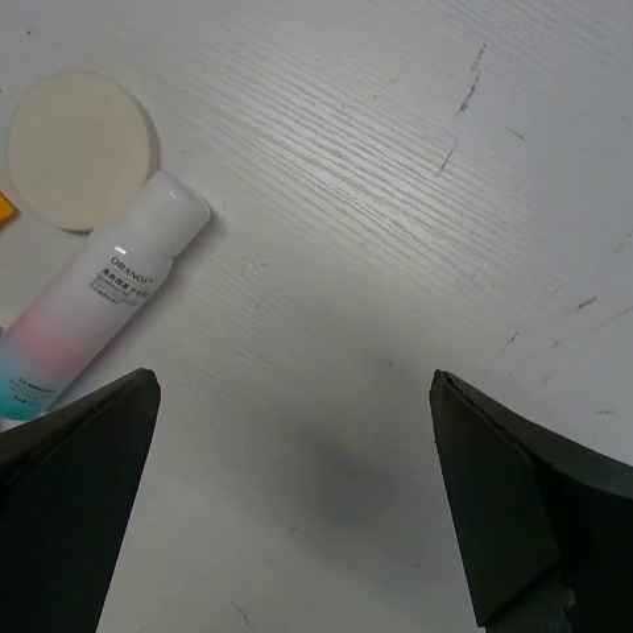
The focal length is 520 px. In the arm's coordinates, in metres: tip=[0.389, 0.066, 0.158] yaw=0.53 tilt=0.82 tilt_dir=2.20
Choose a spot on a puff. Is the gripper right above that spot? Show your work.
Puff: pixel (78, 148)
Spot straight below the gripper: (333, 336)
Offset right in the image ≈ -0.142 m
Offset up in the image ≈ 0.105 m
Image right, in the arm's axes = (cos(yaw), sin(yaw)) = (cos(0.53), sin(0.53)) = (0.863, 0.506)
Image up, in the arm's axes = (-sin(yaw), cos(yaw)) = (-0.506, 0.863)
Move = offset right * image right + offset up * image up = -0.142 * (0.863, 0.506) + 0.105 * (-0.506, 0.863) = (-0.176, 0.019) m
New position = tip + move = (0.389, 0.066) + (-0.176, 0.019) = (0.213, 0.085) m
Length of the move = sqrt((-0.176)^2 + 0.019^2) = 0.177 m
Lined up (within 0.02 m)? 0.177 >= 0.02, so no
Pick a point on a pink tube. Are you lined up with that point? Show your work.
Pink tube: pixel (91, 317)
Spot straight below the gripper: (333, 336)
Offset right in the image ≈ -0.123 m
Offset up in the image ≈ 0.012 m
Image right, in the arm's axes = (cos(yaw), sin(yaw)) = (cos(0.53), sin(0.53)) = (0.863, 0.506)
Image up, in the arm's axes = (-sin(yaw), cos(yaw)) = (-0.506, 0.863)
Move = offset right * image right + offset up * image up = -0.123 * (0.863, 0.506) + 0.012 * (-0.506, 0.863) = (-0.112, -0.052) m
New position = tip + move = (0.389, 0.066) + (-0.112, -0.052) = (0.277, 0.014) m
Length of the move = sqrt((-0.112)^2 + (-0.052)^2) = 0.123 m
Lined up (within 0.02 m)? 0.123 >= 0.02, so no
